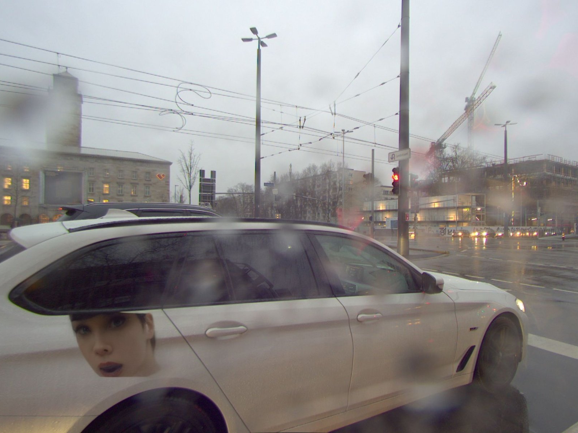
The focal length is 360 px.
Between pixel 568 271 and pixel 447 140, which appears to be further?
pixel 447 140

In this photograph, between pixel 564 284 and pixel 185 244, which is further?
pixel 564 284

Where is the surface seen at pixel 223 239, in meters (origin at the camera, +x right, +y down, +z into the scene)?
(-0.40, 0.13, 2.17)

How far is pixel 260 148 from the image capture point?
23.3 meters

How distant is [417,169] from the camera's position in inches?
568

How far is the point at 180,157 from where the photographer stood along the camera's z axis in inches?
881

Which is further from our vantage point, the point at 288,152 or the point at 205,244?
the point at 288,152

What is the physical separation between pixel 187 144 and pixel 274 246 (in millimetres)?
21219

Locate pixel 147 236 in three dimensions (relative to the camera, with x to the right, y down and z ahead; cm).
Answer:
(-78, 11, 197)

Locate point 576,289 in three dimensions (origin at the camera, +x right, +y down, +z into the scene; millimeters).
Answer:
(6298, 1536, 7693)

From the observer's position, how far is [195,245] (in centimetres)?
209

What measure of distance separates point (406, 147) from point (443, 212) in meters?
68.5

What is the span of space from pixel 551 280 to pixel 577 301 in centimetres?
167

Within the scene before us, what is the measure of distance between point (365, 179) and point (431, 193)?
7026 cm

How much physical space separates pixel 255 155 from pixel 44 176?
35.6 m

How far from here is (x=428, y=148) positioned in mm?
14215

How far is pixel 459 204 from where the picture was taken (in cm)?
7339

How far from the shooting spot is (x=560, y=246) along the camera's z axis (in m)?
36.8

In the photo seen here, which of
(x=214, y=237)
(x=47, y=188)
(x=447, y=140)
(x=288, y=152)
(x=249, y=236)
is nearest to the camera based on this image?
(x=214, y=237)

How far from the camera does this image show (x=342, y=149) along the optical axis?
49.7 ft

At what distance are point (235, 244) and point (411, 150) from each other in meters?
13.4

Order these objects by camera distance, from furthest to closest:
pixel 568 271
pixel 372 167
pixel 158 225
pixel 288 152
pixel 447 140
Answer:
pixel 288 152 > pixel 372 167 > pixel 447 140 > pixel 568 271 > pixel 158 225

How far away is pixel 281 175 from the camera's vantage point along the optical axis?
23.5 meters
